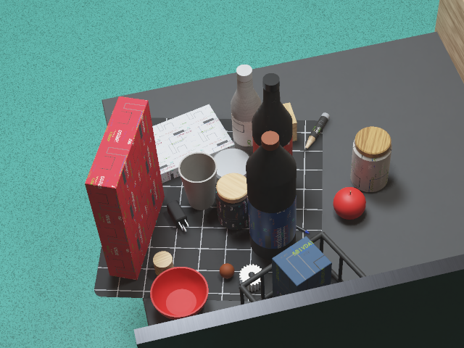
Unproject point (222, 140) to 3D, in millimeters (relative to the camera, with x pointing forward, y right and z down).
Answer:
(2034, -18, -69)

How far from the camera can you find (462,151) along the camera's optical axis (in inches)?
79.74

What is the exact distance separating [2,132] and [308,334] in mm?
1981

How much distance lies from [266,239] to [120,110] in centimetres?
35.8

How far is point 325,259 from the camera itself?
164.3cm

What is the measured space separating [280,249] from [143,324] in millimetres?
837

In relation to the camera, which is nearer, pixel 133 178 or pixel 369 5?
pixel 133 178

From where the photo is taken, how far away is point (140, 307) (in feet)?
8.61

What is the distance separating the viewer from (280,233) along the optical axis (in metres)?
1.82

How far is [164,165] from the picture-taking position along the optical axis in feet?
6.56

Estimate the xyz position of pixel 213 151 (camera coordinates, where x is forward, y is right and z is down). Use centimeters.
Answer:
(201.7, -3.7, -4.6)

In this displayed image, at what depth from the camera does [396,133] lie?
6.767 ft

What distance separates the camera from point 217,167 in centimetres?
189.8

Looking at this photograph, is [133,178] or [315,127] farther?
[315,127]

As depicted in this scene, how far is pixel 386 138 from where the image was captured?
189.6 cm

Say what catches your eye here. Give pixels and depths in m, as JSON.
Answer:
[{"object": "bottle", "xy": [243, 109], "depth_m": 1.924}, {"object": "cup", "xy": [199, 172], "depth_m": 1.958}]

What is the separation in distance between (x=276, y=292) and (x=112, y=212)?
1.029 feet
